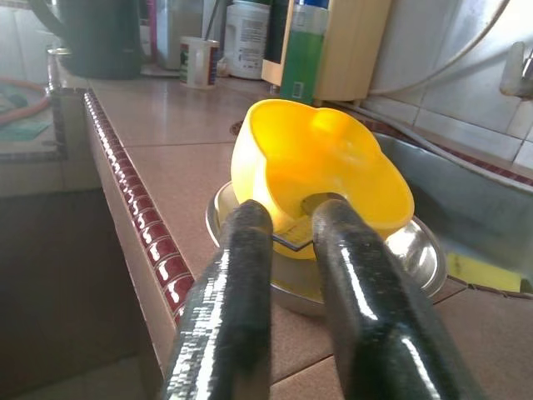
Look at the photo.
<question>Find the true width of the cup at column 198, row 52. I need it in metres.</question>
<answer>0.070 m</answer>
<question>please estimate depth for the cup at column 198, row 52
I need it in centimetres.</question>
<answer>I'd say 65.4 cm.</answer>
